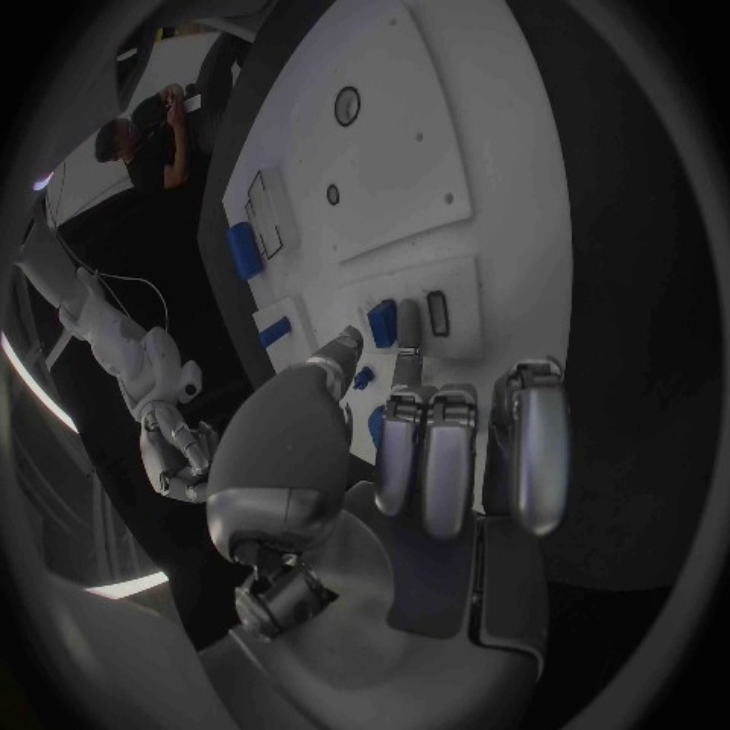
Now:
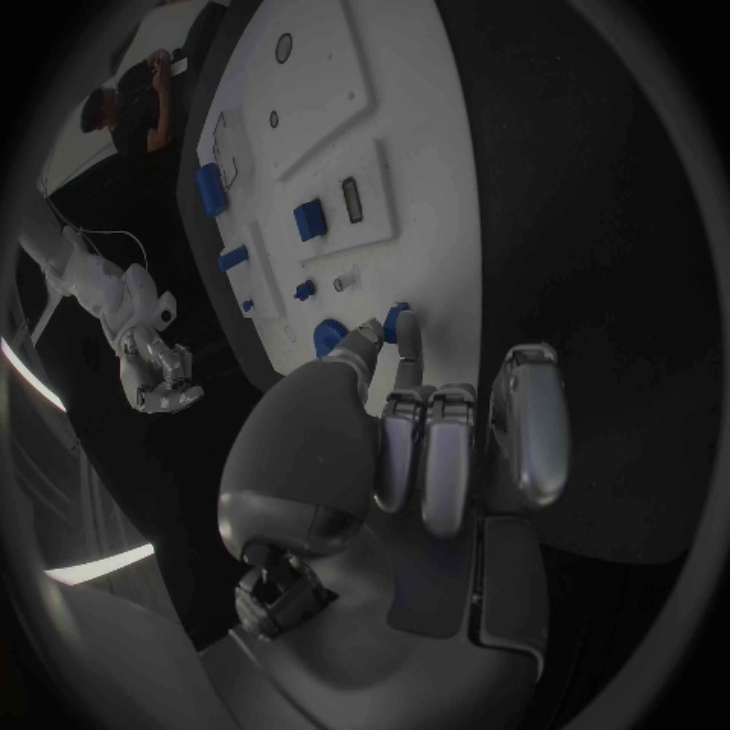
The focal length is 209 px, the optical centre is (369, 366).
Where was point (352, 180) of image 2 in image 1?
[440, 294]
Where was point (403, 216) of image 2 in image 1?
[492, 338]
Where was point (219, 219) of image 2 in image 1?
[252, 281]
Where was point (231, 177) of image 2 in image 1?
[275, 247]
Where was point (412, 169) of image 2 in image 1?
[509, 295]
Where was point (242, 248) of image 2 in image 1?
[284, 320]
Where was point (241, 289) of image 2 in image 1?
[278, 356]
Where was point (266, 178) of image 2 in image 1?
[317, 254]
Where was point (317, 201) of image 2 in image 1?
[391, 303]
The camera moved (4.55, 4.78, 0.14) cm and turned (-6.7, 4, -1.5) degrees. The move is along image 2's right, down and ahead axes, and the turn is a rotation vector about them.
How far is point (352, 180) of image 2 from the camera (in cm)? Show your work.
In image 1: (440, 294)
Lens distortion: too large to triangulate
Depth ~ 11.0 cm
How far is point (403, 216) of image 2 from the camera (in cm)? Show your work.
In image 1: (492, 338)
Lens distortion: too large to triangulate
Depth ~ 11.4 cm
